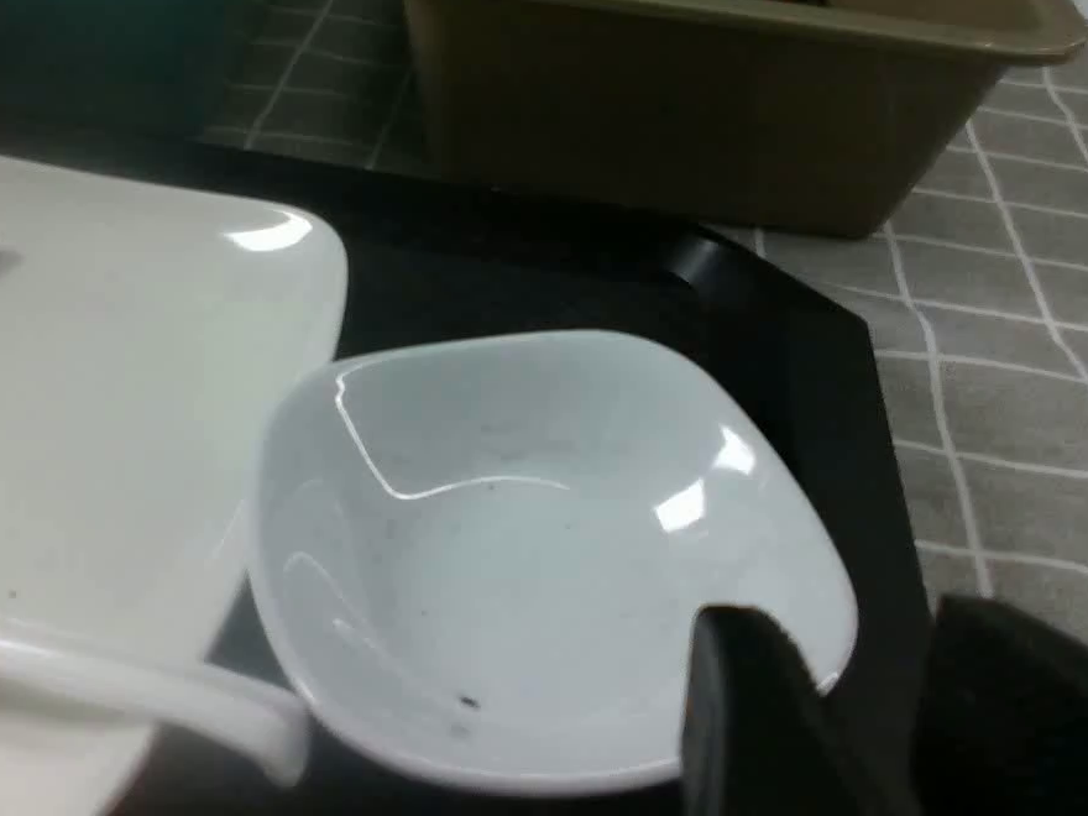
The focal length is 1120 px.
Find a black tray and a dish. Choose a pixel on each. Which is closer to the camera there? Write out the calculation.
Black tray: pixel (479, 261), depth ~ 38.2 cm
Dish: pixel (523, 492), depth ~ 29.8 cm
Compare the depths: 29.8 < 38.2
Answer: dish
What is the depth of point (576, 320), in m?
0.364
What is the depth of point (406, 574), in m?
0.273
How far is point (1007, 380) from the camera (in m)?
0.360
